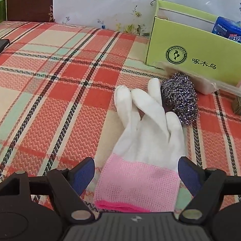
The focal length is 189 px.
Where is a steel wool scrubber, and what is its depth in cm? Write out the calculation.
Pixel: (180, 98)
Endpoints: (162, 101), (197, 96)
Size in pixels = sqrt((197 - 162)^2 + (101 - 96)^2) = 35 px
Physical size: about 4.4 cm
Distance = focal length * physical size / size in pixels = 189 * 4.4 / 35 = 23.8 cm
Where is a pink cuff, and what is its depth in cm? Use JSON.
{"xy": [139, 185], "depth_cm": 16.5}
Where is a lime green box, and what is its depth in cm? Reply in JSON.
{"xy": [210, 57], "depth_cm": 28.6}
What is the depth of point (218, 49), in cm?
27.2
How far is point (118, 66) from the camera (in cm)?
29.9
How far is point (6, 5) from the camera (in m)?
0.38
